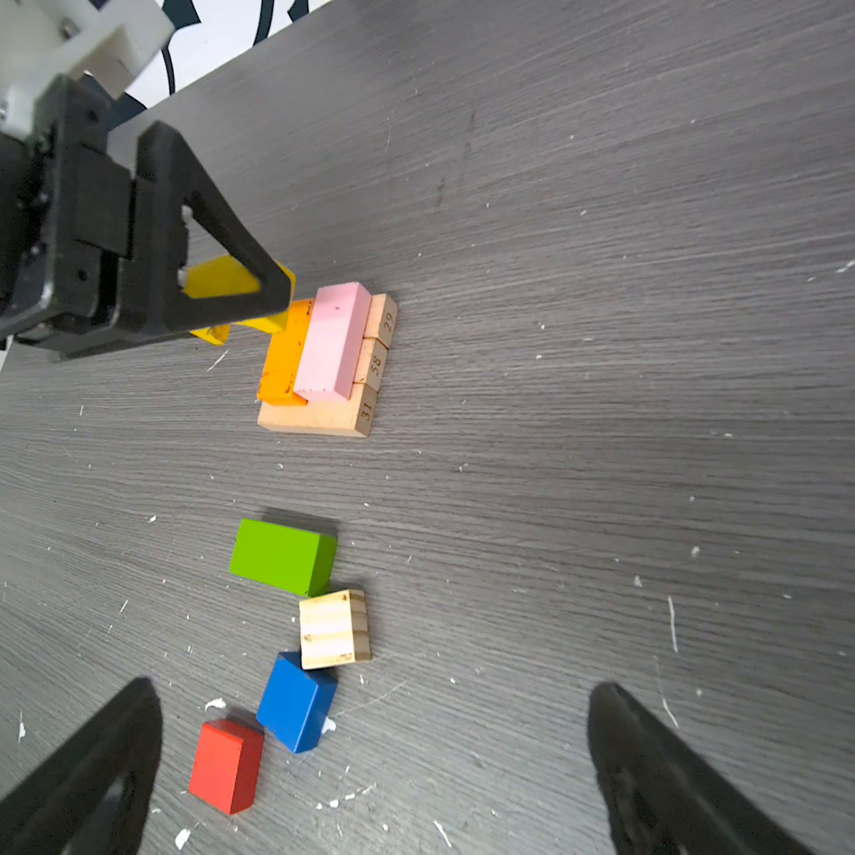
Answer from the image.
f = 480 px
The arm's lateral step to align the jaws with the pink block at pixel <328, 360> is 2 centimetres left.
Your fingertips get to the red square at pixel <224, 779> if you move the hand 7 centimetres left, 15 centimetres down and 7 centimetres forward.
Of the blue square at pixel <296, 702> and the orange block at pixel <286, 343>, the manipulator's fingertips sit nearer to the blue square.
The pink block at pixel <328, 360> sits 25 centimetres from the camera.
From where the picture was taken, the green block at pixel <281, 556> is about 25 centimetres away.
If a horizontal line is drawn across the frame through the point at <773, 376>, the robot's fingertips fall below it.
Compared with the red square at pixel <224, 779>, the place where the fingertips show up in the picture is higher.
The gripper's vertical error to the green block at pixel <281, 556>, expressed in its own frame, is 8 centimetres down.
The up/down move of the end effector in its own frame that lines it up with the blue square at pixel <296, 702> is 12 centimetres down.
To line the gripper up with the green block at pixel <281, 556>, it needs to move 5 centimetres left.
